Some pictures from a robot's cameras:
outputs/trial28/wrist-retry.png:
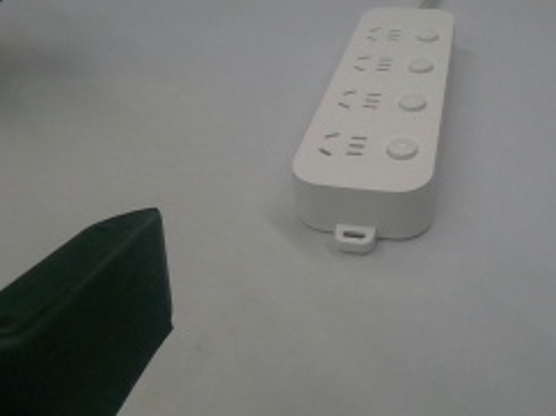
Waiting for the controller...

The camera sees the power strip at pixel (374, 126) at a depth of 0.250 metres.
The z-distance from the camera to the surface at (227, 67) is 0.382 metres.
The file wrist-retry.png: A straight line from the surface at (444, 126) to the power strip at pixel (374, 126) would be 0.071 metres long.
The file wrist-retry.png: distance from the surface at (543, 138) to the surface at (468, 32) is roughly 0.145 metres
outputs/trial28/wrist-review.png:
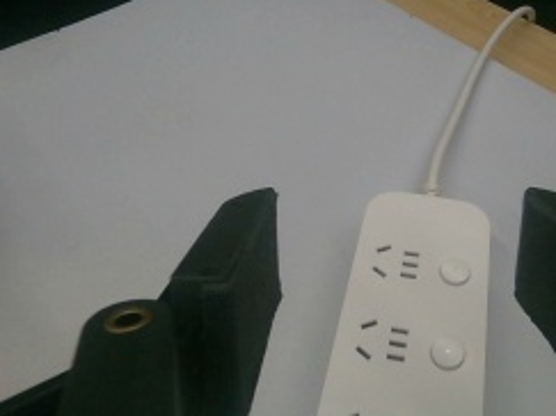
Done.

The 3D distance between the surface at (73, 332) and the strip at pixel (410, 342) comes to 0.175 metres.
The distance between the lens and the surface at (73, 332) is 0.278 metres.
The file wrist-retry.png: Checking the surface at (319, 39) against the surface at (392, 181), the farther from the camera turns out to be the surface at (319, 39).
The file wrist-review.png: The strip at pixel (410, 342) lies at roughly 0.218 metres from the camera.
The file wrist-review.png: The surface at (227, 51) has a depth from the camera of 0.427 metres.
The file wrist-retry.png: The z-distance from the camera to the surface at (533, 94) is 0.310 metres.
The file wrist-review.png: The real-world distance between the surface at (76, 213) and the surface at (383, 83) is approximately 0.236 metres.
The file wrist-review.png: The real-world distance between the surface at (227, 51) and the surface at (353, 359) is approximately 0.299 metres.
